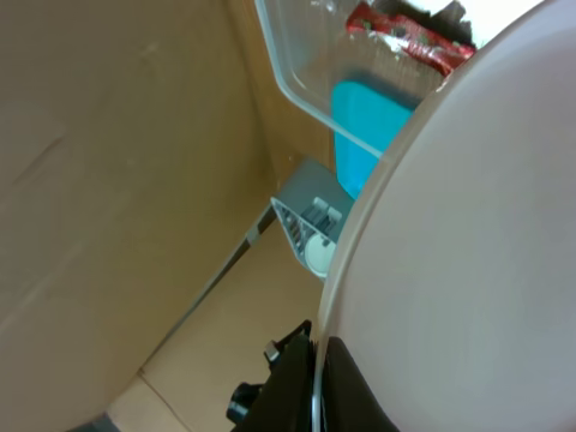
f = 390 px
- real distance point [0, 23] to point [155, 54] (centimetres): 16.0
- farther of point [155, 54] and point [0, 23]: point [155, 54]
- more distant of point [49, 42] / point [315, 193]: point [315, 193]
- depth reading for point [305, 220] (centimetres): 67.9
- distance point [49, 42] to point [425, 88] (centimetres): 34.5
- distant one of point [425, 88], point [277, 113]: point [277, 113]
